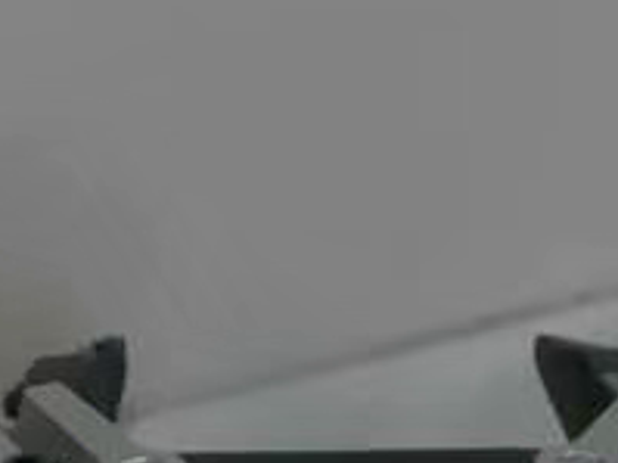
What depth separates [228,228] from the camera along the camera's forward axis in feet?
2.372

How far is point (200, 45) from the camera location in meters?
0.682

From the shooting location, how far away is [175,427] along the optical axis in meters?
0.733

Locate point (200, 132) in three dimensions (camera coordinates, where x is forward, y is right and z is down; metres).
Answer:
(0.701, -0.075, -0.069)

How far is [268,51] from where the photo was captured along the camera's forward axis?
68.2cm

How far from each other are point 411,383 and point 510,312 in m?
0.095

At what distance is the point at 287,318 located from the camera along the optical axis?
2.441 feet

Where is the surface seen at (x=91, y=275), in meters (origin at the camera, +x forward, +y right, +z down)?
(0.737, -0.156, 0.030)

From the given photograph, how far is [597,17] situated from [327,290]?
262 mm

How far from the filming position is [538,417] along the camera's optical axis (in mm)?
609

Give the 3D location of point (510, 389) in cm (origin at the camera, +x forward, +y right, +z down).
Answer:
(64.9, 12.3, 9.6)

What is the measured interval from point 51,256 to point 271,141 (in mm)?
180

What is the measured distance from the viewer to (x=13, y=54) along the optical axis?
2.251 ft

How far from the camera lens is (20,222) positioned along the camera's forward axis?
0.725 meters

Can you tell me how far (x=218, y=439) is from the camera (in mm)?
698
